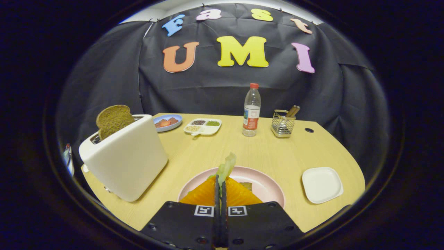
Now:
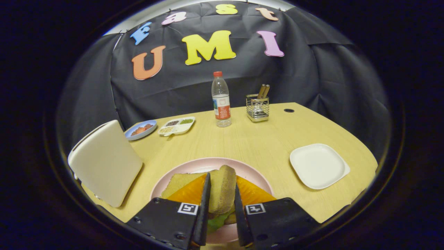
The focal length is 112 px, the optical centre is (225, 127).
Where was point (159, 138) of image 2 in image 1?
[184, 135]
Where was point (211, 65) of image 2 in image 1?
[243, 70]
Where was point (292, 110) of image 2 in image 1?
[312, 130]
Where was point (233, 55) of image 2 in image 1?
[266, 64]
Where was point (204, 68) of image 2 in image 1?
[235, 72]
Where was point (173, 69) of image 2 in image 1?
[204, 67]
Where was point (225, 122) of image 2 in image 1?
[251, 132]
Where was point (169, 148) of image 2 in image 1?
[195, 148]
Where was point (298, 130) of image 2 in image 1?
[314, 150]
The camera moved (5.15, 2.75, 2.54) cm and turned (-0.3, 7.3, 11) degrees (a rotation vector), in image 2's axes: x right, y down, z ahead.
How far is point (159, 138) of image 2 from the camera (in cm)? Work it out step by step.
In image 1: (184, 135)
Lens distortion: too large to triangulate
Depth by eye ≈ 40.7 cm
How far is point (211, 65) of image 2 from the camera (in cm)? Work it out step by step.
In image 1: (243, 70)
Lens distortion: too large to triangulate
Depth by eye ≈ 63.9 cm
